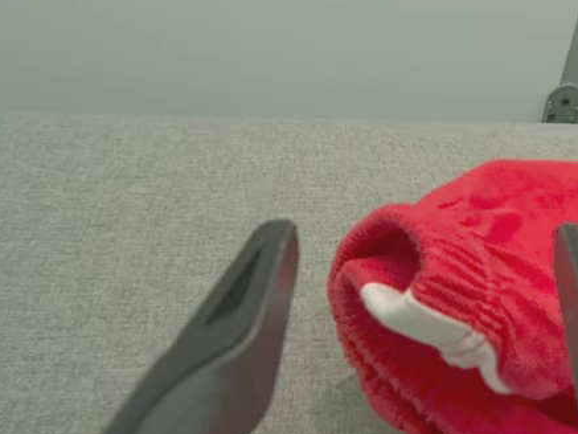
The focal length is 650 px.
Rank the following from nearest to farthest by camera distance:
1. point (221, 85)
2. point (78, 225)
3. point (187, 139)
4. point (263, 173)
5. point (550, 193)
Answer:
point (550, 193) → point (78, 225) → point (263, 173) → point (187, 139) → point (221, 85)

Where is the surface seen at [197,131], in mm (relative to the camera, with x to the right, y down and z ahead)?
(-42, -41, 318)

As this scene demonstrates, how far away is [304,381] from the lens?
7.63 inches

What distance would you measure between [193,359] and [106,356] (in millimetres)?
134

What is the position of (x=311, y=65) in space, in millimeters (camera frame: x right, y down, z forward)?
(22, -140, 598)

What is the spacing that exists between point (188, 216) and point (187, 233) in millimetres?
11

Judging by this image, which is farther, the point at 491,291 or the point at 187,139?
the point at 187,139

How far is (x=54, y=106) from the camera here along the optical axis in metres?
0.64

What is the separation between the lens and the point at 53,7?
1.896 feet

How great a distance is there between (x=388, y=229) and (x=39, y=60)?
559mm

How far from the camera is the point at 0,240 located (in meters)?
0.25

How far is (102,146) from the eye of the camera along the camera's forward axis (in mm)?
303

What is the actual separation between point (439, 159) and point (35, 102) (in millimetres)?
469

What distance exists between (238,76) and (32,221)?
0.38 m

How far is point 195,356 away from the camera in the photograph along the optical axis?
8.0 cm

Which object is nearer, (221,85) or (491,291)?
(491,291)

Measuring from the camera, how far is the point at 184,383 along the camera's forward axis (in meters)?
0.08

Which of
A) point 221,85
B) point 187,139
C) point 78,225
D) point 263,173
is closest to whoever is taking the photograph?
point 78,225

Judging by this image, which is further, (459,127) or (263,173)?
(459,127)

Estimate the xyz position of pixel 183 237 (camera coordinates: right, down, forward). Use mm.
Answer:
(-38, 7, 245)

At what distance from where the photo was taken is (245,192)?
0.27 m

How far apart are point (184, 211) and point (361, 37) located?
0.37 m

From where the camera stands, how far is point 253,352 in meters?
0.08
